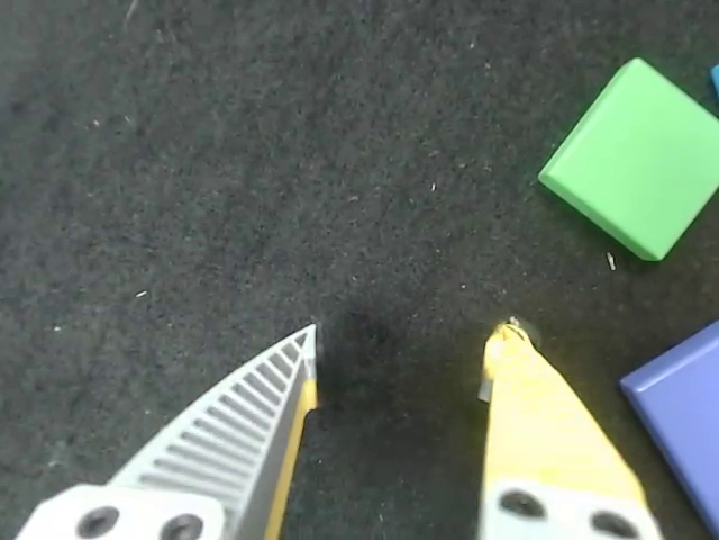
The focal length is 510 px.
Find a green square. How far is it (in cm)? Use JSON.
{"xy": [640, 152], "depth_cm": 12.0}
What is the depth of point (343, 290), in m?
0.13
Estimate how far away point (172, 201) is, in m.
0.13
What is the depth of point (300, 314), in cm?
13.2
